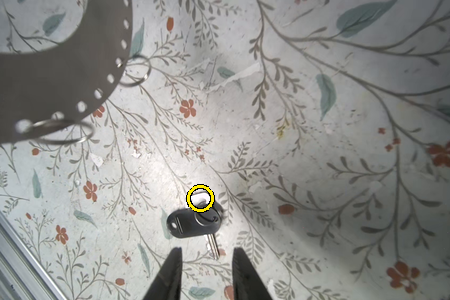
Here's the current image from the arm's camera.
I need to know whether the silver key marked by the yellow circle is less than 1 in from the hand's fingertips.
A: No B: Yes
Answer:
A
